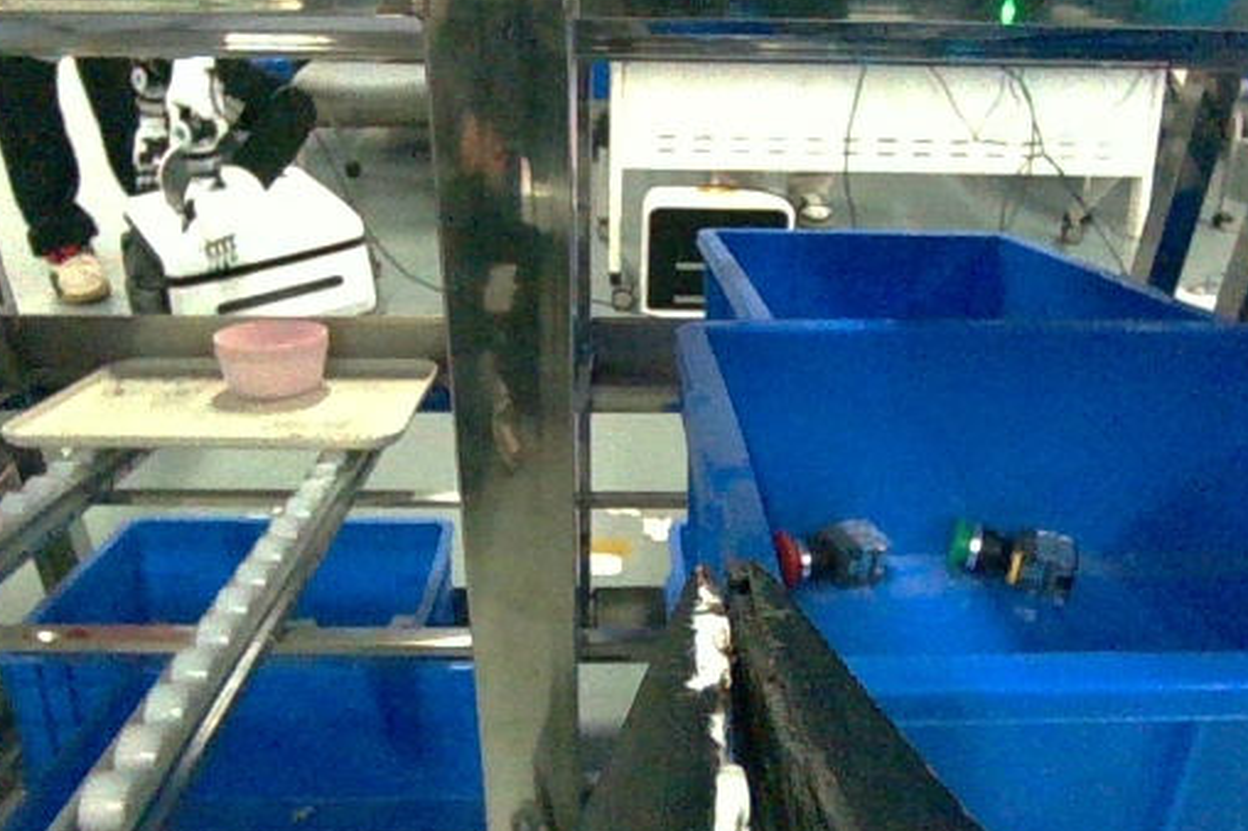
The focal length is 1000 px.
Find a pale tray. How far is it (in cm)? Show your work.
Location: (99, 419)
Opposite edges: (38, 406), (416, 406)
Size in the image = 416 - 38 = 378 px
Real size ~ 36.1 cm
Depth = focal length * real size / size in the image = 1000 * 36.1 / 378 = 95.5 cm
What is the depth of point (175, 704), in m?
0.56
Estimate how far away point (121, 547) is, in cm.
123.2
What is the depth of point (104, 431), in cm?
90.9
